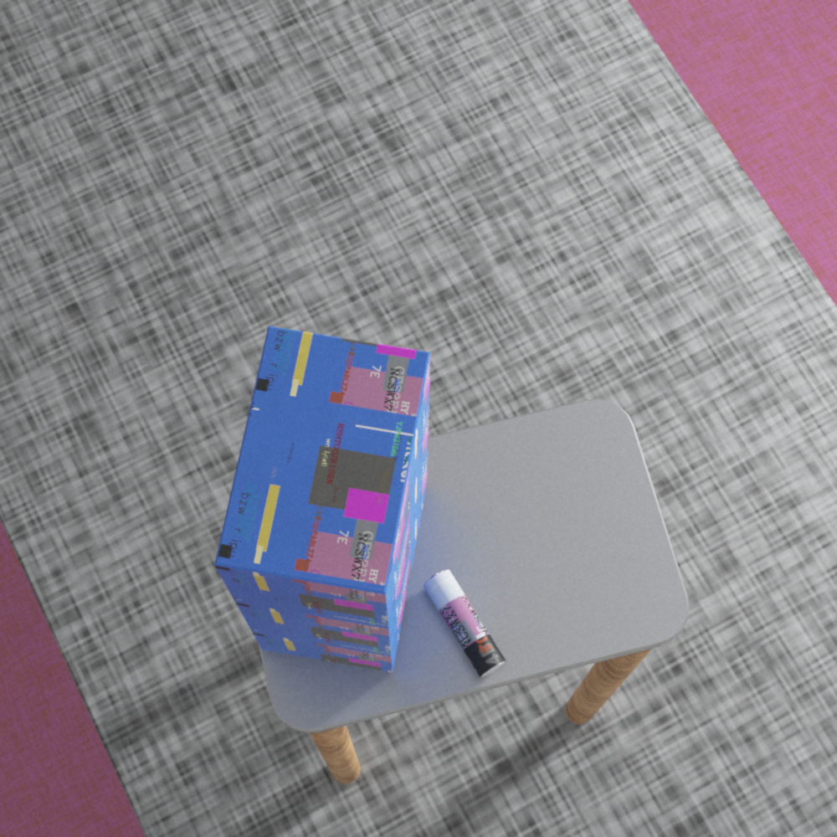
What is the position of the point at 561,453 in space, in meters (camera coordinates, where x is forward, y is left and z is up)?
(0.709, -0.069, -0.017)

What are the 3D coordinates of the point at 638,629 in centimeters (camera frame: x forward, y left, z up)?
(68.1, -10.2, -9.8)

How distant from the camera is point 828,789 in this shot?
3.152ft

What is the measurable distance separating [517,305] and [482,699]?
0.288 m

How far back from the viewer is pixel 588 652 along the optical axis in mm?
677

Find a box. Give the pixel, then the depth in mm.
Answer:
(328, 497), 523 mm

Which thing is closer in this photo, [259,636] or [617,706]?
[259,636]

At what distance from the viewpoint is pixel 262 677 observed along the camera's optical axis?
984 mm

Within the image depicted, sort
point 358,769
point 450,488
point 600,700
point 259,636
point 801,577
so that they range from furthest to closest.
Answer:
1. point 801,577
2. point 358,769
3. point 600,700
4. point 450,488
5. point 259,636

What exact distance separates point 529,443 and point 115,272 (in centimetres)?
47.7

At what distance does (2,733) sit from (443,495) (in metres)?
1.189

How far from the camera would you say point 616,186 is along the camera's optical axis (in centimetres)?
110.4

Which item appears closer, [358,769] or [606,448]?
[606,448]

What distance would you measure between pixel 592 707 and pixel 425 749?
130mm

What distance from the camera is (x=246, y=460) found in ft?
1.730

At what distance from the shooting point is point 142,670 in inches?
38.78

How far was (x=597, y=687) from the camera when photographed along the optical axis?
32.90 inches

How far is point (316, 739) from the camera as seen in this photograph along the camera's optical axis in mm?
731
